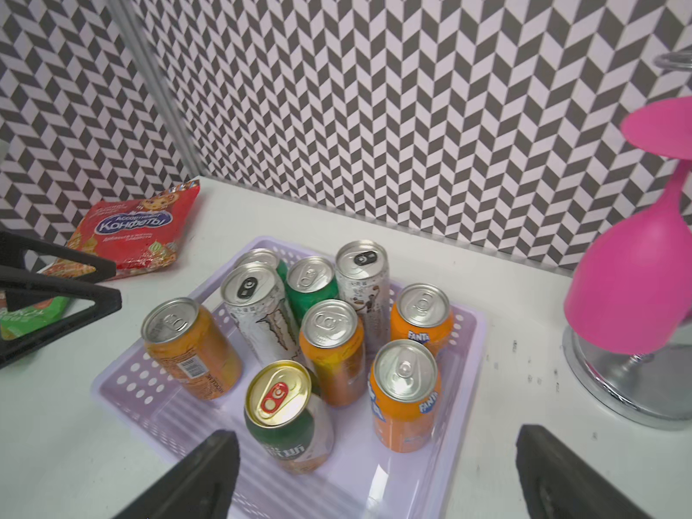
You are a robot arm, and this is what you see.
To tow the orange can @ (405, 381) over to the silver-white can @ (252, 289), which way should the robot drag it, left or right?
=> Left.
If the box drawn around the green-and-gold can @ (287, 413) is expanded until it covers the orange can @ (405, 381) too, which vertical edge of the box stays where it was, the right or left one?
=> Left.
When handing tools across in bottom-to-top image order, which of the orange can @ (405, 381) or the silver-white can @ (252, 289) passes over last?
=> The silver-white can.
